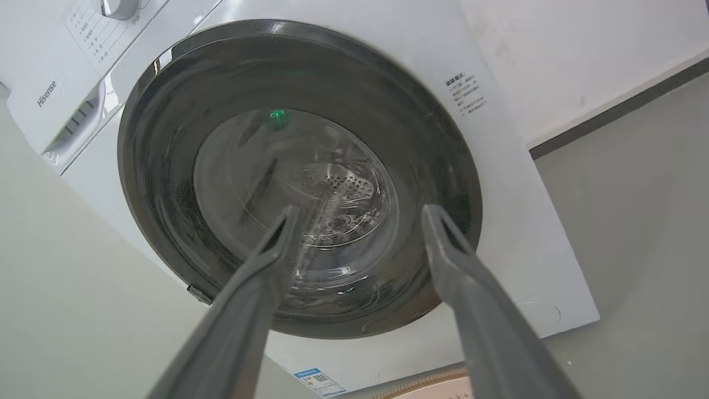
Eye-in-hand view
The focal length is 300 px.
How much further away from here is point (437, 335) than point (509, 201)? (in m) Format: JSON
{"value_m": 0.166}

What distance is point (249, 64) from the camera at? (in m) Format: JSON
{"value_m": 0.320}

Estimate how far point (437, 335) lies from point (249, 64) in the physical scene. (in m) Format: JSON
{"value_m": 0.551}

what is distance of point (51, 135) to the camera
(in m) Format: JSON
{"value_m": 0.440}

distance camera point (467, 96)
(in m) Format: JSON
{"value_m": 0.339}

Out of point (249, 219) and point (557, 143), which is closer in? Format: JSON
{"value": "point (249, 219)"}

